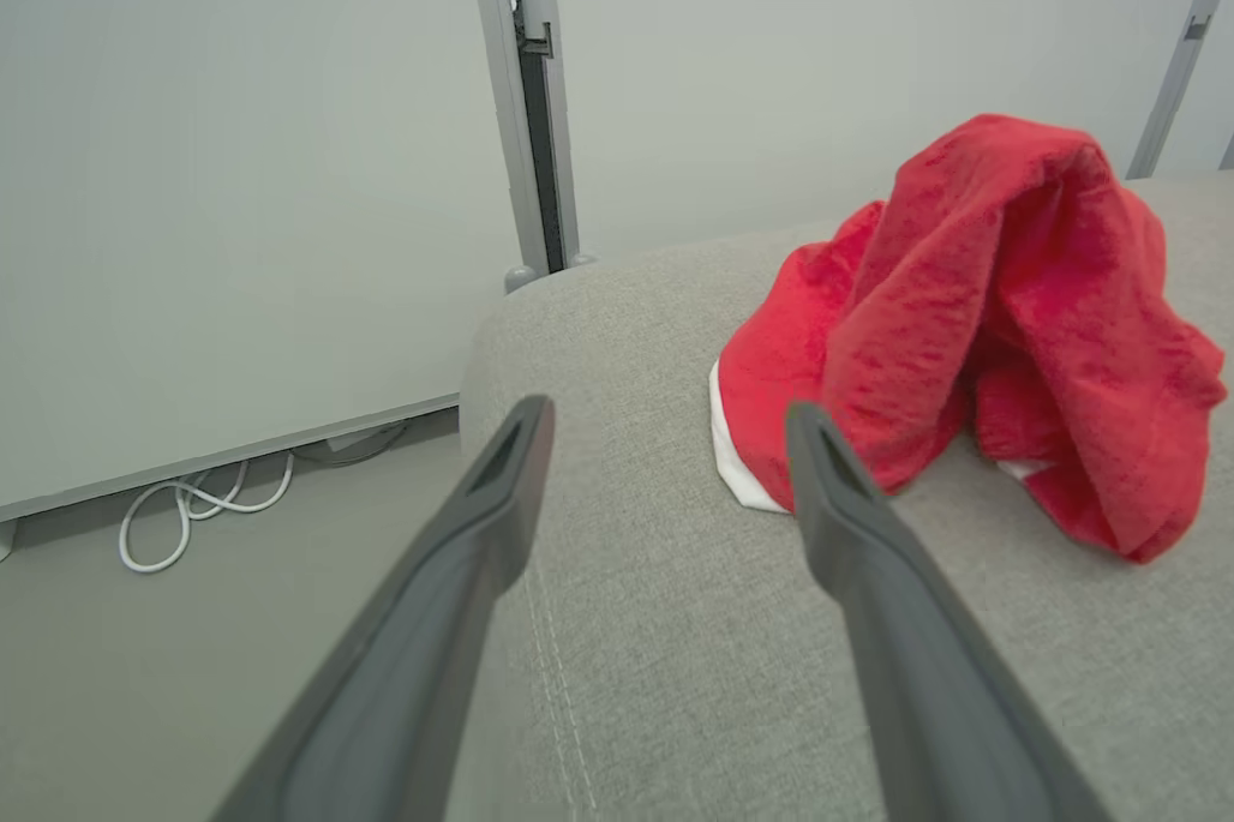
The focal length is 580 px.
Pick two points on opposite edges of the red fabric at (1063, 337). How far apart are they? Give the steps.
Physical size ≈ 18.7 cm
Endpoints: (770, 293), (1221, 362)
Size in the image = √((1221 − 770)² + (362 − 293)²) = 456 px
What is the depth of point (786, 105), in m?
0.743
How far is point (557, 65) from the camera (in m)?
0.622
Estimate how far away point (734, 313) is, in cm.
36.1
